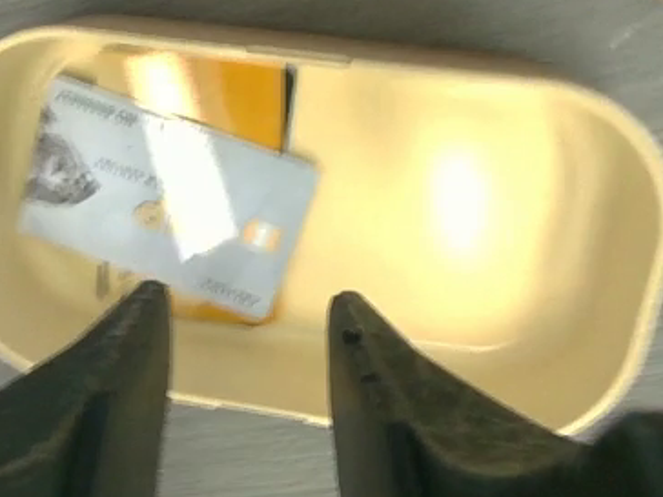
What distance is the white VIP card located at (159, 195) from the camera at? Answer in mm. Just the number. 249
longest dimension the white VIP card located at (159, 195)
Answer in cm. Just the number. 8.8
